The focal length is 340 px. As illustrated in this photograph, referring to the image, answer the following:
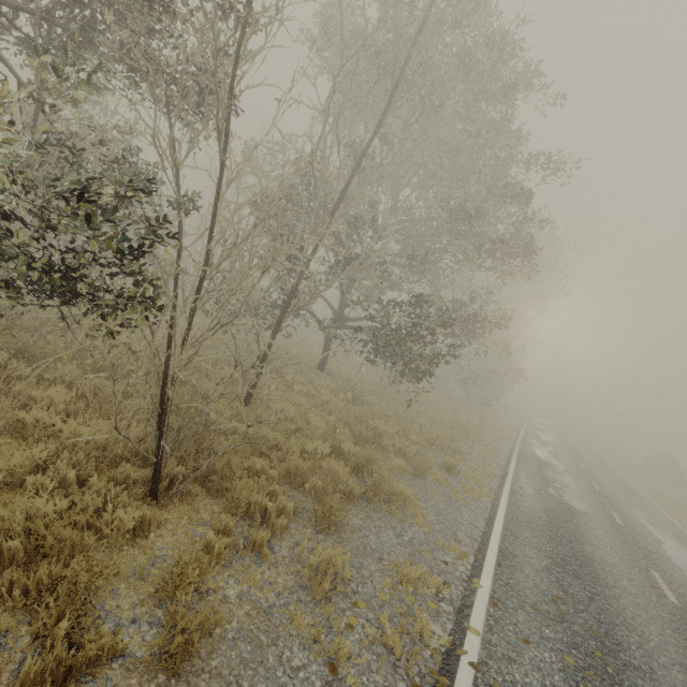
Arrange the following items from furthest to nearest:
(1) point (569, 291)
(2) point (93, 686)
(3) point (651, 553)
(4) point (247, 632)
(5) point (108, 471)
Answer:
1. (1) point (569, 291)
2. (3) point (651, 553)
3. (5) point (108, 471)
4. (4) point (247, 632)
5. (2) point (93, 686)

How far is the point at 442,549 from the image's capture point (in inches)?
253

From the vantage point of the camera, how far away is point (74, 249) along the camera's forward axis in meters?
4.39

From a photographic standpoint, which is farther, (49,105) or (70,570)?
(49,105)

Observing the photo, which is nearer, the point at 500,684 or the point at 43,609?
the point at 43,609

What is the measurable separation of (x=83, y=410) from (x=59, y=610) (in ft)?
12.9

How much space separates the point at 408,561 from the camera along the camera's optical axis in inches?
220

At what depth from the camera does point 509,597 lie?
18.0 ft

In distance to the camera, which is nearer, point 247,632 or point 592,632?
point 247,632

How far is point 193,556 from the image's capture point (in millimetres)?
3439

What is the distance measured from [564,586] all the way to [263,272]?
782 cm

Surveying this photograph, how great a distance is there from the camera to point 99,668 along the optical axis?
2.75 m

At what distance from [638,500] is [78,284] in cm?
2445

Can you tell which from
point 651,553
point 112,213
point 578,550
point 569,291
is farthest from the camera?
point 569,291

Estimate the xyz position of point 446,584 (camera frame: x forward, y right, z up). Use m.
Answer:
(5.35, 1.60, -3.75)

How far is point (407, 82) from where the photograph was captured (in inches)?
426

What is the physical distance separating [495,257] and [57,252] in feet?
43.5

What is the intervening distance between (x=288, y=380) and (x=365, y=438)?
3771mm

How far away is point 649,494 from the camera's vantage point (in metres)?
22.7

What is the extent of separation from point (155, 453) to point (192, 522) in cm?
126

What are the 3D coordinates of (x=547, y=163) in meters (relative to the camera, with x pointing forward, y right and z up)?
(13.34, 7.94, 6.98)

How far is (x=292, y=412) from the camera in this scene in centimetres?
931
